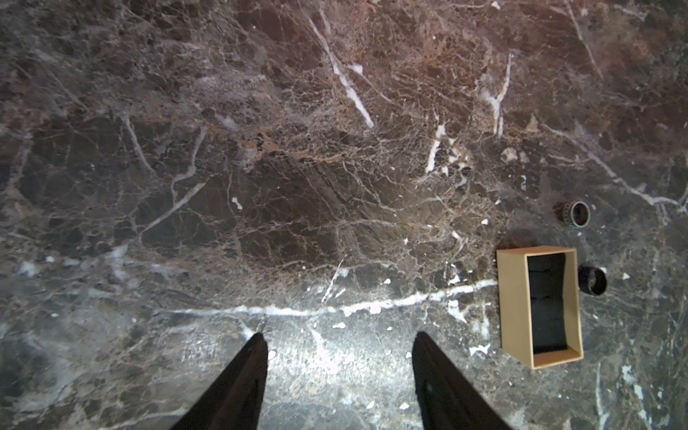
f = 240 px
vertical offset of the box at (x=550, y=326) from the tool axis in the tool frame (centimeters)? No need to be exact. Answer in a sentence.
The TCP, moving up or down in the gripper frame to center on the box at (x=550, y=326), needs to go 7 cm down.
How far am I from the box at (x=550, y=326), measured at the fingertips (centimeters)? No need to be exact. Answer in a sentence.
From the fingertips, the distance to the box at (x=550, y=326) comes to 19 cm.
